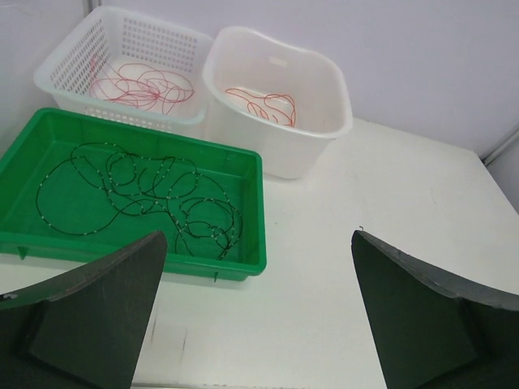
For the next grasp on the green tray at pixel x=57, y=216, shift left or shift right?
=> Left, no doubt.
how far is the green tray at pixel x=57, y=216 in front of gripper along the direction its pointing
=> Close to 187mm.
